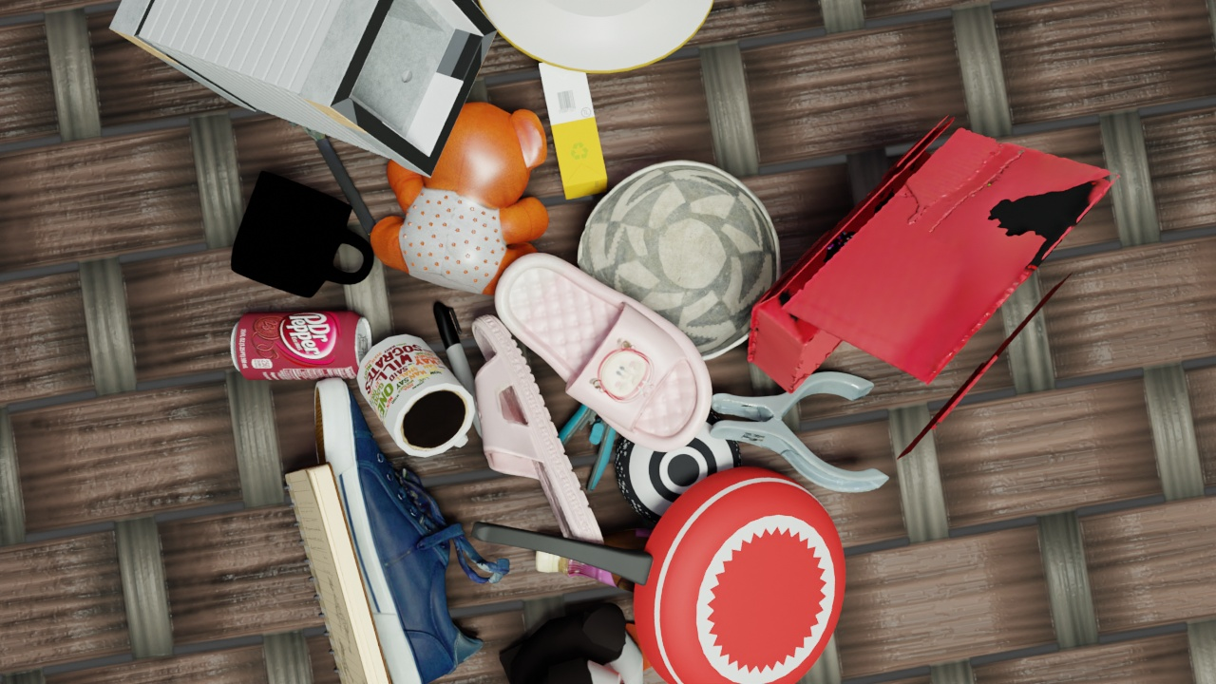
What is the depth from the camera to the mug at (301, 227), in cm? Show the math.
Edge pixels: (242, 218), (372, 267)
Real span across the line of sight ≈ 12.7 cm
Apparent span = √((372 − 242)² + (267 − 218)²) = 139 px
Focal length ≈ 870 px
Depth = focal length × real span ÷ apparent span = 870 × 12.7 ÷ 139 = 79.5 cm
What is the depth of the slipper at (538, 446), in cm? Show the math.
Edge pixels: (476, 318), (571, 538)
Real span across the line of sight ≈ 21.3 cm
Apparent span = √((571 − 476)² + (538 − 318)²) = 240 px
Depth = focal length × real span ÷ apparent span = 870 × 21.3 ÷ 240 = 77.2 cm
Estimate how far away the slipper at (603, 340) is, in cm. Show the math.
Edge pixels: (504, 270), (705, 424)
Real span across the line of sight ≈ 22.2 cm
Apparent span = √((705 − 504)² + (424 − 270)²) = 253 px
Depth = focal length × real span ÷ apparent span = 870 × 22.2 ÷ 253 = 76.3 cm
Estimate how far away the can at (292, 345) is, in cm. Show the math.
Edge pixels: (229, 347), (372, 344)
Real span across the line of sight ≈ 13.2 cm
Apparent span = √((372 − 229)² + (347 − 344)²) = 143 px
Depth = focal length × real span ÷ apparent span = 870 × 13.2 ÷ 143 = 80.3 cm
